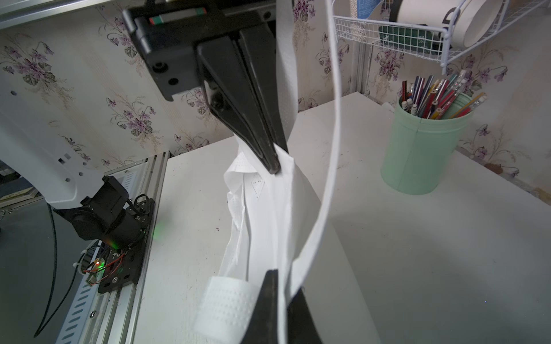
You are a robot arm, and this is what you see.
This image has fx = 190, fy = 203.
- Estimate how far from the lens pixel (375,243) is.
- 33.2 cm.
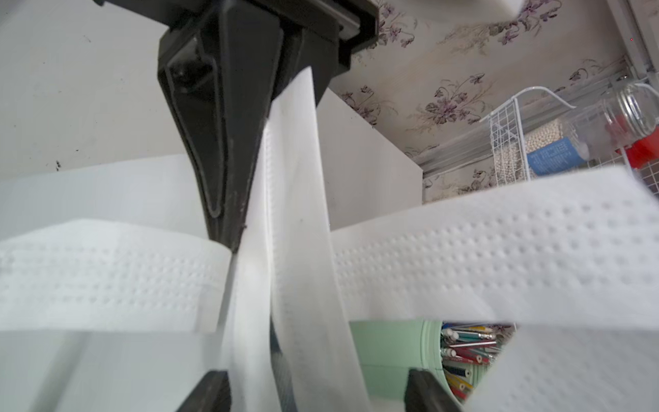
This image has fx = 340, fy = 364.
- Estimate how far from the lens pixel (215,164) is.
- 13.4 cm.
